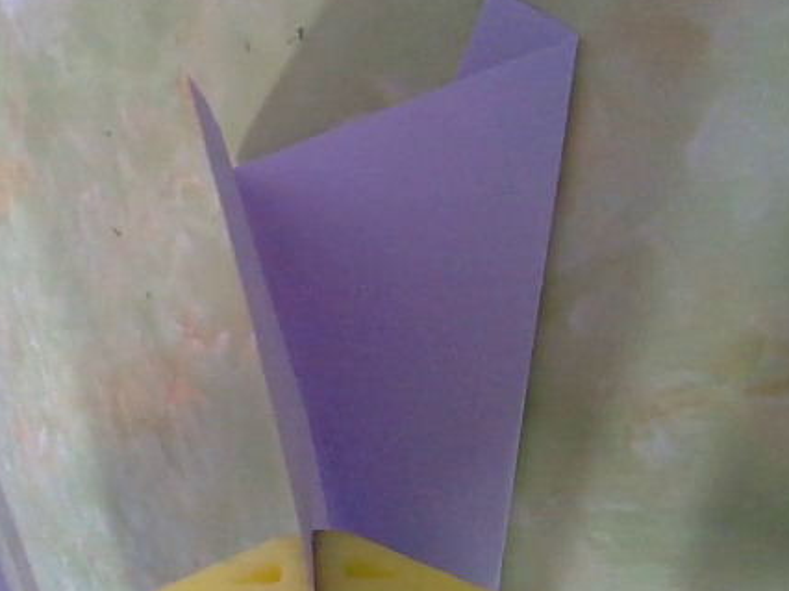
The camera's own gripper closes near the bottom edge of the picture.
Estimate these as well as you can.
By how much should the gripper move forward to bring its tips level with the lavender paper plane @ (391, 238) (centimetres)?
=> 5.1
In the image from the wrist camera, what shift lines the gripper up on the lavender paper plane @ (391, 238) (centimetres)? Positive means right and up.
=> +1.4, +2.6
